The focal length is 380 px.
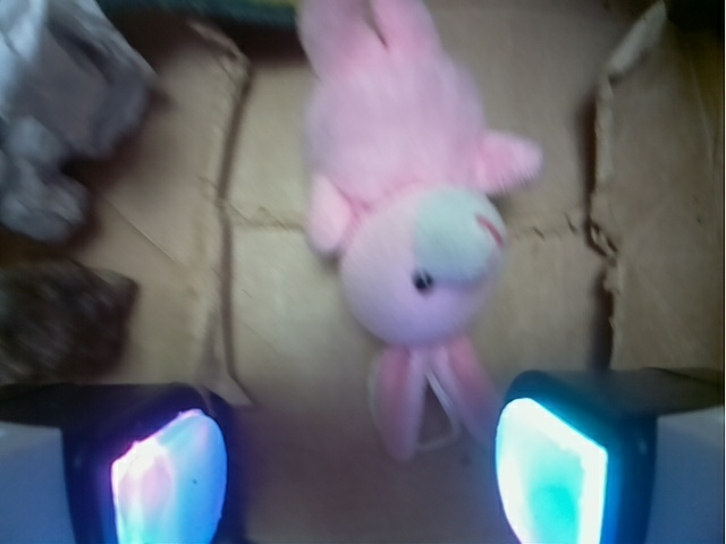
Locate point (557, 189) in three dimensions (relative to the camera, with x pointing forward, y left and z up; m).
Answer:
(0.104, -0.060, 0.025)

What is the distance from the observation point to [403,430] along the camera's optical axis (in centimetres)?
9.3

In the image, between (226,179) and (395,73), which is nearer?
(395,73)

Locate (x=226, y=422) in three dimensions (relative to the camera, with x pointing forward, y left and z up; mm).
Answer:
(101, 33, -40)

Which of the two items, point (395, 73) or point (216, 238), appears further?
point (216, 238)

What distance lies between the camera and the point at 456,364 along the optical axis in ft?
0.295

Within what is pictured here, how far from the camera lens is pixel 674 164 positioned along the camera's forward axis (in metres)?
0.104

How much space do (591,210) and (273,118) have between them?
0.306ft

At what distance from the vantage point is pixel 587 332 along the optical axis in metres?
0.103

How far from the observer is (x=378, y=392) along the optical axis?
97 millimetres

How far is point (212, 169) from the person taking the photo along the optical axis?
0.333ft

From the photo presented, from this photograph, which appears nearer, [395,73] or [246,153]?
[395,73]

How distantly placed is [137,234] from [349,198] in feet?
0.205

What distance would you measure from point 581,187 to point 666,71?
5.0 cm

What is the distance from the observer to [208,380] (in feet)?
0.319

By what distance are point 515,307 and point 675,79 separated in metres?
0.090

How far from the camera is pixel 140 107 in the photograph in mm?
97

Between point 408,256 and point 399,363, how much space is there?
0.101 feet

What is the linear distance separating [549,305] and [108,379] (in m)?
0.125

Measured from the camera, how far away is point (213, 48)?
0.329 ft

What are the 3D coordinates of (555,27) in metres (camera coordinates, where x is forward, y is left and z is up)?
(0.104, -0.063, 0.075)
